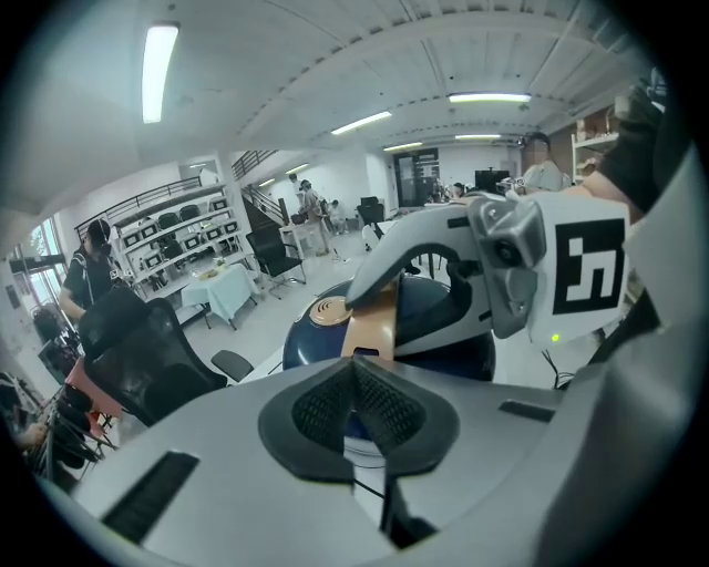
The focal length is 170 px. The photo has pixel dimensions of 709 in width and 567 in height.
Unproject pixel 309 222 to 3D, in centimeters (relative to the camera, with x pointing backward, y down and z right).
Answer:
(-328.1, -110.6, -88.0)

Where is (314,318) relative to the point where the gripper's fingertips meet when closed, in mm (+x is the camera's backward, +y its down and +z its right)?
(-85, -2, -54)

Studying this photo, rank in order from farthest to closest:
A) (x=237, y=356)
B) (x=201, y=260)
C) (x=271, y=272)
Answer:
(x=201, y=260), (x=271, y=272), (x=237, y=356)

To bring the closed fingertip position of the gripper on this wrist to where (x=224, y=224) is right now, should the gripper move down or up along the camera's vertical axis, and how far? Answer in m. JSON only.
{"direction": "up", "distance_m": 0.895}

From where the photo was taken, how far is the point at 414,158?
4.989 meters

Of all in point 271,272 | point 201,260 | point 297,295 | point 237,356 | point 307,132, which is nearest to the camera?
point 237,356

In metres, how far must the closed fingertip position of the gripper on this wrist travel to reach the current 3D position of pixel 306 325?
0.105

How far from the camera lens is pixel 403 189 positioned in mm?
5679

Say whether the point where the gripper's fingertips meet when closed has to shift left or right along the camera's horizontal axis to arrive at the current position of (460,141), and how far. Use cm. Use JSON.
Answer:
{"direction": "right", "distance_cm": 357.4}

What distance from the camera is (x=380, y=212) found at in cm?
285.1

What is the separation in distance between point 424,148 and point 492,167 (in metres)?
2.443

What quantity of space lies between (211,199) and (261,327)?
7.094 ft

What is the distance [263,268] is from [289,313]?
2.531 feet

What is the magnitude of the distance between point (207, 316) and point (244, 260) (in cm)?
135.2

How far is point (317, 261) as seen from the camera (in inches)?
130.85

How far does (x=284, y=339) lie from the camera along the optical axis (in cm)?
163.0

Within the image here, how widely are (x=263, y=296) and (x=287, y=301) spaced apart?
1.747 feet

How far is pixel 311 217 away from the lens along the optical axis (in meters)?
3.214

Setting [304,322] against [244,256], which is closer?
[304,322]

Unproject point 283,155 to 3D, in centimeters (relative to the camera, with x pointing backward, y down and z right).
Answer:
(-444.3, -386.5, -222.7)

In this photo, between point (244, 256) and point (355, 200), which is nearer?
point (244, 256)

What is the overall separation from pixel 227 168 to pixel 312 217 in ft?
6.251

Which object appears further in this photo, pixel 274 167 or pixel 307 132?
pixel 274 167

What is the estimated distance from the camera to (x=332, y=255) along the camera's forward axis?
3.550 metres

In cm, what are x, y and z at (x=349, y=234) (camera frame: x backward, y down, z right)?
(-486.7, -123.9, -8.9)

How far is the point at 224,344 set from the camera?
1.583 metres

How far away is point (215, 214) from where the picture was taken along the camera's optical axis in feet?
6.999
